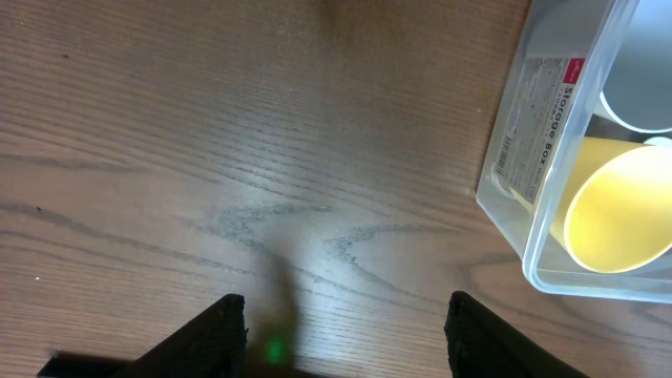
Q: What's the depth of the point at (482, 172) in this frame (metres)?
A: 0.269 m
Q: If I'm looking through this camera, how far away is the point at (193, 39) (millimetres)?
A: 224 mm
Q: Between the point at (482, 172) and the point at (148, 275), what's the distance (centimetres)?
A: 29.1 cm
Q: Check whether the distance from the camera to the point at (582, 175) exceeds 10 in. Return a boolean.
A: false
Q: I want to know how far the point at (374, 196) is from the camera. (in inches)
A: 10.8 in
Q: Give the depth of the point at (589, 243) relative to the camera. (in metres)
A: 0.209 m
